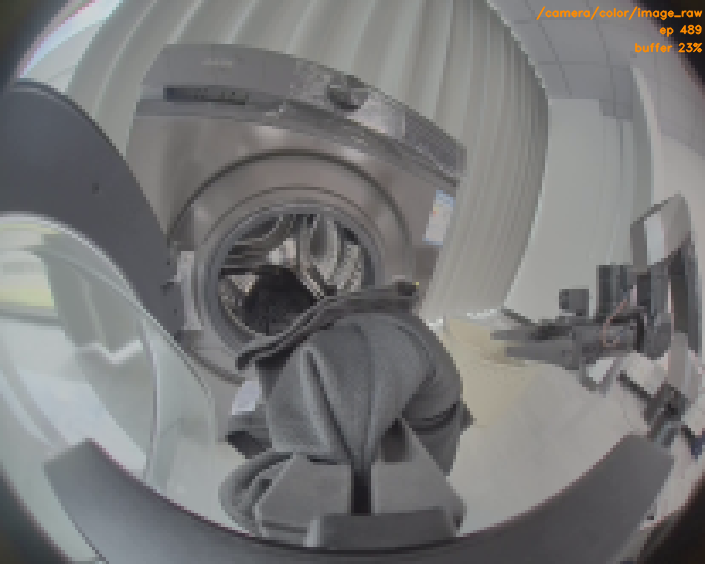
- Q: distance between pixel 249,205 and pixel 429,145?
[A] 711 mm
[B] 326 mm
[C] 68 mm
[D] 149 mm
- [B] 326 mm
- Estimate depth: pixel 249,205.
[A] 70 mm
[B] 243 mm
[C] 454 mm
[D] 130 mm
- [B] 243 mm
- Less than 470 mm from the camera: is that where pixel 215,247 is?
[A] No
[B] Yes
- [B] Yes
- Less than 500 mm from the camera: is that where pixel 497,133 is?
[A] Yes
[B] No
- [B] No
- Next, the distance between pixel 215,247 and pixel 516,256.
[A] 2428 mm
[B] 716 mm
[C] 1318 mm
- [A] 2428 mm
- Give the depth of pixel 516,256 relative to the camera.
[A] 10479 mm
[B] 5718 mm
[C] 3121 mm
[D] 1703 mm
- [D] 1703 mm
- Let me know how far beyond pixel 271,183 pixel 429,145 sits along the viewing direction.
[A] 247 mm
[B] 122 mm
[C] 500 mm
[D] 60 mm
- [D] 60 mm
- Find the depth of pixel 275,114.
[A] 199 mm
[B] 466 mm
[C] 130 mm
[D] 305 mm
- [A] 199 mm
